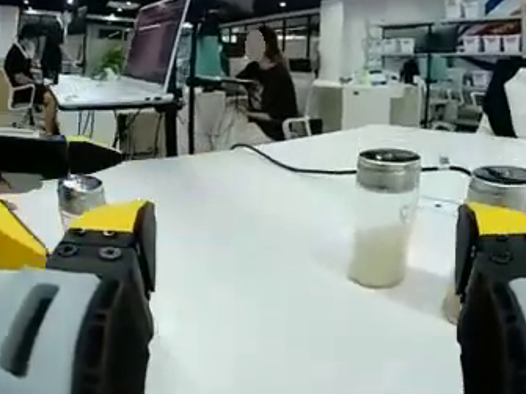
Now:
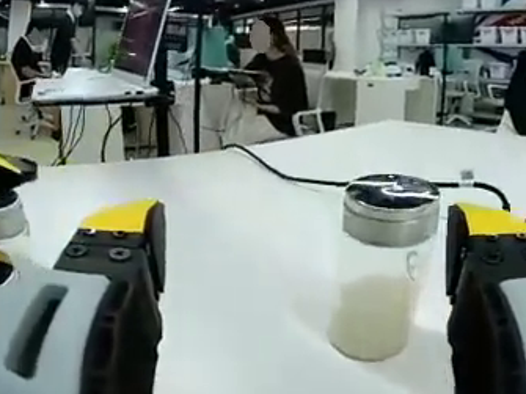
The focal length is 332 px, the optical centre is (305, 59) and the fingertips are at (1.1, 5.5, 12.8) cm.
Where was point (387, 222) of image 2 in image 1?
[386, 172]
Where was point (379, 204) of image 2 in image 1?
[381, 160]
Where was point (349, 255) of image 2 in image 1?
[359, 208]
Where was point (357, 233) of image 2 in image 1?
[366, 182]
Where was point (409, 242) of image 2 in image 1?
[401, 189]
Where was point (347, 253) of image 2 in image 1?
[358, 206]
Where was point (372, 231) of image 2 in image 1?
[376, 179]
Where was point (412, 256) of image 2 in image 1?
[404, 209]
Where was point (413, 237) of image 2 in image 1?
[404, 185]
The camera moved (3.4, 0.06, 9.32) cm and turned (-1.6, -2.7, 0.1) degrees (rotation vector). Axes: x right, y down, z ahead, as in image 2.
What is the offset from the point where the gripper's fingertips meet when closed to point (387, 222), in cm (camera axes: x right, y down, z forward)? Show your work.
Match in image 1: (386, 172)
Lens distortion: too large to triangulate
Depth ~ 14.5 cm
Right of the camera ~ 4.0 cm
Down from the camera ~ 8.0 cm
Offset = (right, down, depth) - fingertips = (4.0, 8.0, 14.5) - (1.1, 5.5, 12.8) = (2.9, 2.5, 1.7) cm
Between the fingers? no
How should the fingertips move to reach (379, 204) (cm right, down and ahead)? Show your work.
Match in image 1: (381, 160)
Lens distortion: too large to triangulate
Depth ~ 15.3 cm
Right of the camera ~ 3.7 cm
Down from the camera ~ 7.4 cm
Offset = (right, down, depth) - fingertips = (3.7, 7.4, 15.3) - (1.1, 5.5, 12.8) = (2.6, 1.9, 2.5) cm
Between the fingers? no
